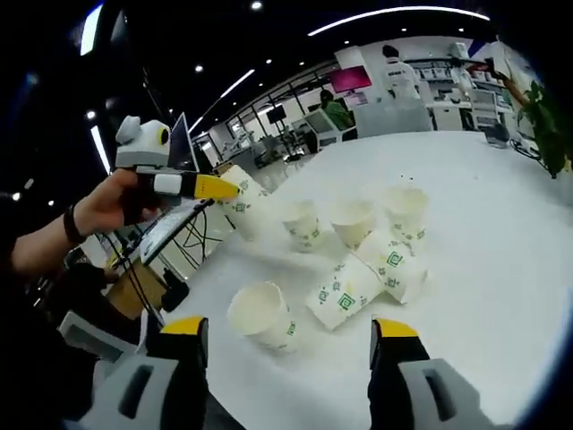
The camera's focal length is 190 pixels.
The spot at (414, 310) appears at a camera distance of 18 centimeters.
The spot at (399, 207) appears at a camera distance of 23 centimeters.
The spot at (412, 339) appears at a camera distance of 7 centimeters.
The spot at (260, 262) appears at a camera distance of 40 centimeters.
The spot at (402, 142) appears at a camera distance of 66 centimeters.
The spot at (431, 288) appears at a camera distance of 19 centimeters.
